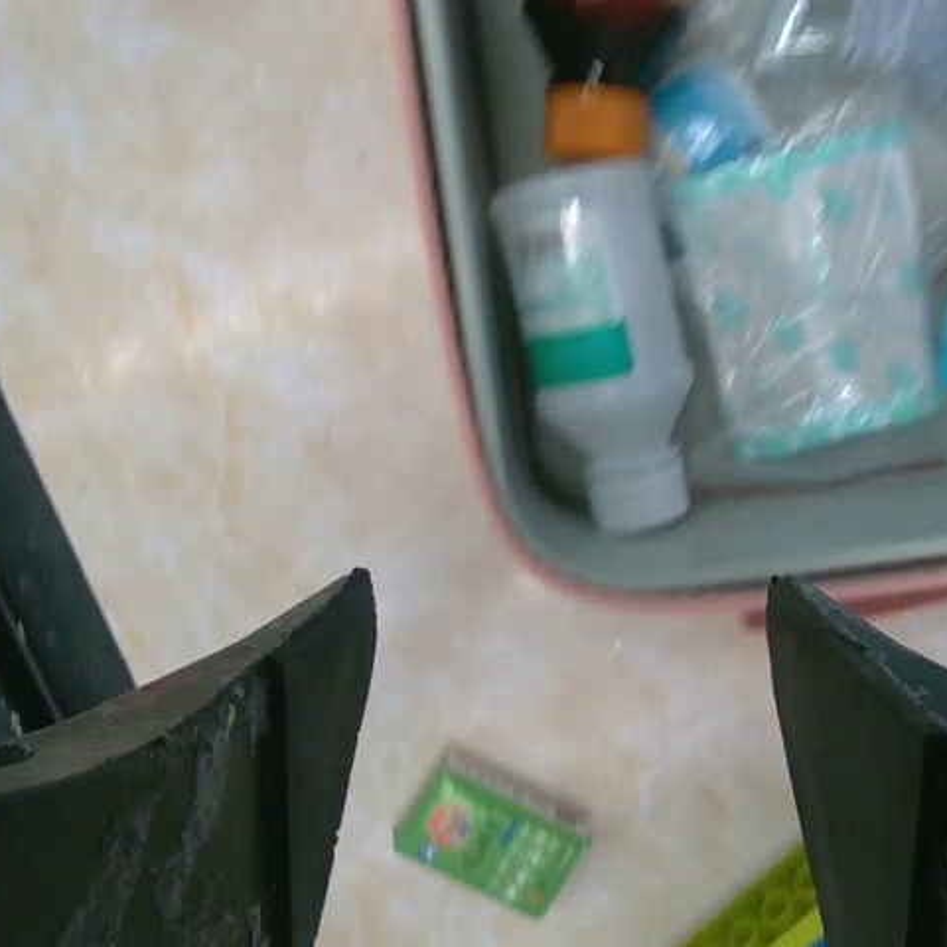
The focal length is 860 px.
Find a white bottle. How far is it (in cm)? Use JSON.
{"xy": [577, 221], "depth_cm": 22.4}
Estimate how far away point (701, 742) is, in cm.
30.8
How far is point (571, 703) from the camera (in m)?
0.30
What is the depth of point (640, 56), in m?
0.23
